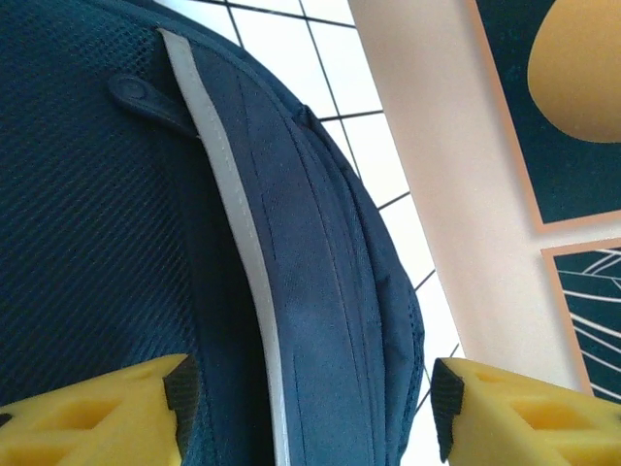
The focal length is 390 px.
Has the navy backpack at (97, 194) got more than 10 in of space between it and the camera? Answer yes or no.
No.
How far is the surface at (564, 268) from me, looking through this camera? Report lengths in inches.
I'd estimate 18.2 in.
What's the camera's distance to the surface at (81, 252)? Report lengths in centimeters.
Around 10.1 cm.
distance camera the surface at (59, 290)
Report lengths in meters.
I'd estimate 0.095 m.
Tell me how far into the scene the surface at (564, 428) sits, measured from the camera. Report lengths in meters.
Maybe 0.067 m.
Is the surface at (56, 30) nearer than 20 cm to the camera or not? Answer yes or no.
Yes.
